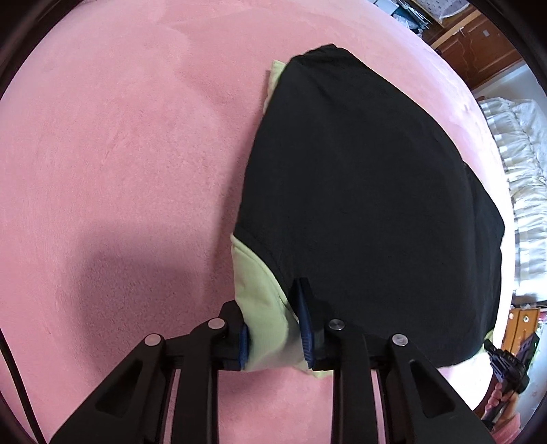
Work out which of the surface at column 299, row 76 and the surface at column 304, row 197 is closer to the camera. the surface at column 304, row 197
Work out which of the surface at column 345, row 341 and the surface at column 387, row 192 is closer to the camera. the surface at column 345, row 341
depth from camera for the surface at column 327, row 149 about 14.8 centimetres
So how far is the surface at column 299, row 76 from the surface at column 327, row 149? about 8.7 centimetres
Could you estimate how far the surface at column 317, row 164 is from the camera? about 14.3 centimetres
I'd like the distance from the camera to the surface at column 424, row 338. about 14.2 centimetres
